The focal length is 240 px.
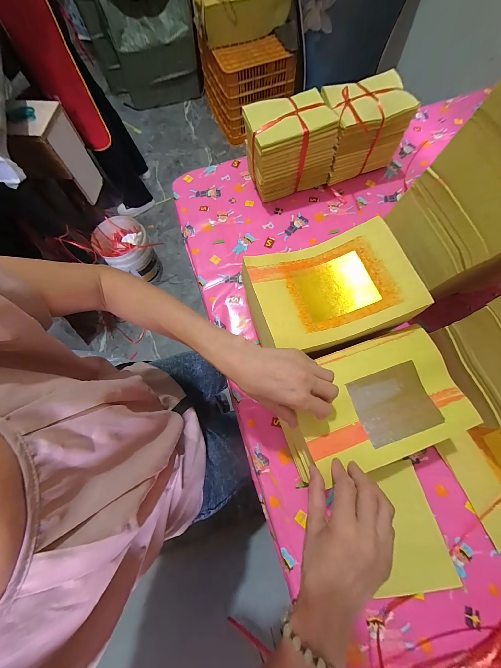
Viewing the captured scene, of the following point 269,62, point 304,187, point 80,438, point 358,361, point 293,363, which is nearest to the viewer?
point 80,438

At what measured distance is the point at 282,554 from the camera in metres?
0.36

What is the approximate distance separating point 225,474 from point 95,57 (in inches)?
112.72

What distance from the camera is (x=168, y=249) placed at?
55.88 inches

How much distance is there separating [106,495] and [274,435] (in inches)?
10.49

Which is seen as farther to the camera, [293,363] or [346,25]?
[346,25]

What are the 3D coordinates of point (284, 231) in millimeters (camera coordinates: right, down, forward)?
(74, -227, 541)

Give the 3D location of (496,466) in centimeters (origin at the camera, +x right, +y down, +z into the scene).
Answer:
(38.9, 21.0, 38.6)

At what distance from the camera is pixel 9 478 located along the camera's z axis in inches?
6.16

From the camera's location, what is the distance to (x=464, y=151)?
0.999 feet

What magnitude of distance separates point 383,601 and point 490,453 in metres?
0.28

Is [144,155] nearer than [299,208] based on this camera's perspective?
No

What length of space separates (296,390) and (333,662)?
0.22 meters

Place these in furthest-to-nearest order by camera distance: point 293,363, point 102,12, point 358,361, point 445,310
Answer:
point 102,12
point 445,310
point 358,361
point 293,363

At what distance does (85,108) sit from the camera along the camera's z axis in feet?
3.72

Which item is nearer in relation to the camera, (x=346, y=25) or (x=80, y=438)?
(x=80, y=438)

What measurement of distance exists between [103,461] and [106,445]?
0.062ft

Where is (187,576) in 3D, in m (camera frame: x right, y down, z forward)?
(-0.204, 0.788, 0.792)

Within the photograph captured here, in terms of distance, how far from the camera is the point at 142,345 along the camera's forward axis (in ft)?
4.21

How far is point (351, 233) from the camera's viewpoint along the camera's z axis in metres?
0.38

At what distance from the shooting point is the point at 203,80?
5.350ft

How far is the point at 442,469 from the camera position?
1.278 feet

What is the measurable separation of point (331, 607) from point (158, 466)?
0.685ft
